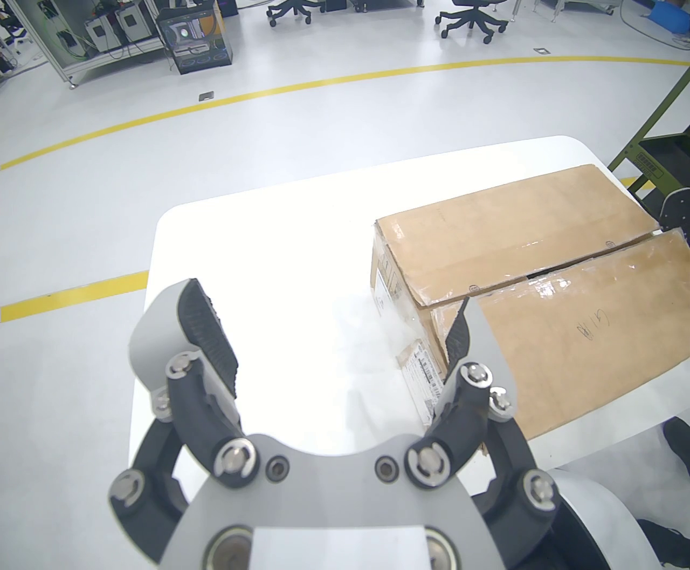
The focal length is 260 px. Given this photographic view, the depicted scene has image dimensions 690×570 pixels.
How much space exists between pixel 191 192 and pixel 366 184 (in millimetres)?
1292

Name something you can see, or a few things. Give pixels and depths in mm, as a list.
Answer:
- box (539, 280): 247 mm

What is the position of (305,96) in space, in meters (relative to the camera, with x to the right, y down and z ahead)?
(-0.217, -1.395, 1.831)

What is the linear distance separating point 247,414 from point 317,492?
35.5cm

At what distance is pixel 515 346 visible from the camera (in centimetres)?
22.4

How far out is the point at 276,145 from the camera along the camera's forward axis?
158.6 cm

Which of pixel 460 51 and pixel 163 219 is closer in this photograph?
pixel 163 219

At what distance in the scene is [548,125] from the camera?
159.6cm

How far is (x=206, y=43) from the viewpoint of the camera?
1.99 metres

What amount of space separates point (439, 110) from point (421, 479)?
2.17 metres

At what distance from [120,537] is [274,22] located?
394.8 cm

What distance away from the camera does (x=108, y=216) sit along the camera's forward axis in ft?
4.55

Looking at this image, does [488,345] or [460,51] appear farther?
[460,51]

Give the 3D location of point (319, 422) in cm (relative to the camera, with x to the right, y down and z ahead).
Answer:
(-2.1, 18.5, 34.9)

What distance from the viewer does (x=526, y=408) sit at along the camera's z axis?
20.1 cm

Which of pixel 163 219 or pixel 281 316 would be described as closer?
pixel 281 316

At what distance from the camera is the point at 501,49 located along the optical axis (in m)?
2.12

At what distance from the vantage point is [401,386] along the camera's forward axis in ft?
1.19
